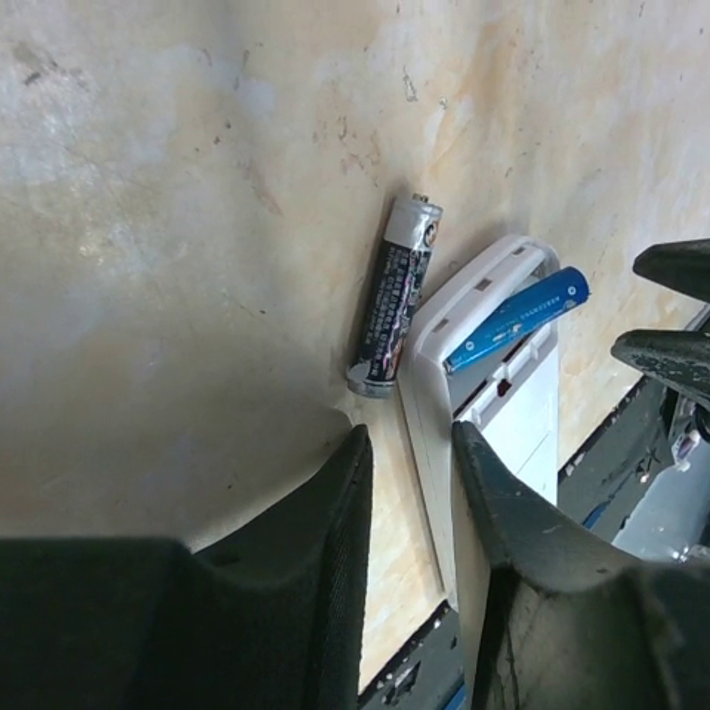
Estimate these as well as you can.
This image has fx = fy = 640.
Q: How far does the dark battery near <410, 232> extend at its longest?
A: 4.3cm
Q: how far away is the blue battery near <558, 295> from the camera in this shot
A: 15.8cm
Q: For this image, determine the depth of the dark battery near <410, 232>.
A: 12.7cm
